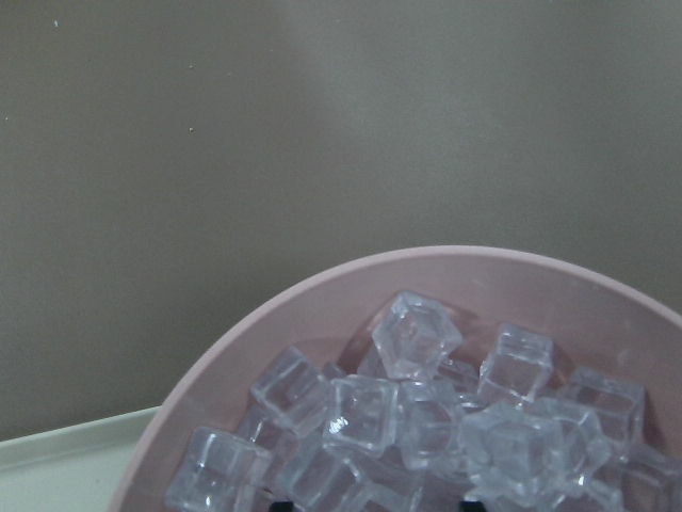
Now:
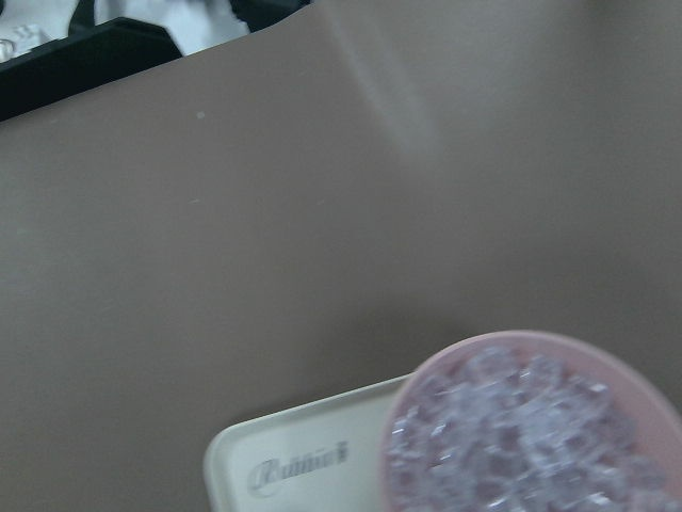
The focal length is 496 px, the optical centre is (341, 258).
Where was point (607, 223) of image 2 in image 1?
[610, 178]
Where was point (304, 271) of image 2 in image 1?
[146, 217]
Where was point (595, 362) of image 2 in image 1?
[628, 316]
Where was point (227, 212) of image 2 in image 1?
[51, 134]
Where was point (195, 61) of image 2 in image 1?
out of view
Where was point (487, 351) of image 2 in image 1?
[414, 295]
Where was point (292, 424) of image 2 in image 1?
[63, 462]
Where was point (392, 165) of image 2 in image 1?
[304, 92]
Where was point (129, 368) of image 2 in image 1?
out of view
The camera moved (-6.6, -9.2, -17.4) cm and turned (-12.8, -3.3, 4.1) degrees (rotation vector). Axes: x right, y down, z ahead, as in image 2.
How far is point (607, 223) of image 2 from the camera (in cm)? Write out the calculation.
Match in image 1: (610, 178)
Lens distortion: small
With the camera's turn undone = (610, 178) rotated by (12.8, 3.3, -4.1) degrees = (658, 30)
Parallax in y = 30 - 223 = -193 px
Pixels from centre = 30 - 258 = -228 px
Depth = (focal length * move down - pixels from centre * move ahead) / parallax = (496 * (-9.2) - (-228) * (-17.4)) / (-193) = (-4563.2 - 3967.2) / (-193) = -8530.4 / (-193) = 44.2 cm
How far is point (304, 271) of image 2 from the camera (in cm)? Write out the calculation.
Match in image 1: (146, 217)
Lens distortion: small
With the camera's turn undone = (146, 217) rotated by (12.8, 3.3, -4.1) degrees = (165, 117)
Parallax in y = 117 - 271 = -154 px
Pixels from centre = 117 - 258 = -141 px
Depth = (focal length * move down - pixels from centre * move ahead) / parallax = (496 * (-9.2) - (-141) * (-17.4)) / (-154) = (-4563.2 - 2453.4) / (-154) = -7016.6 / (-154) = 45.6 cm
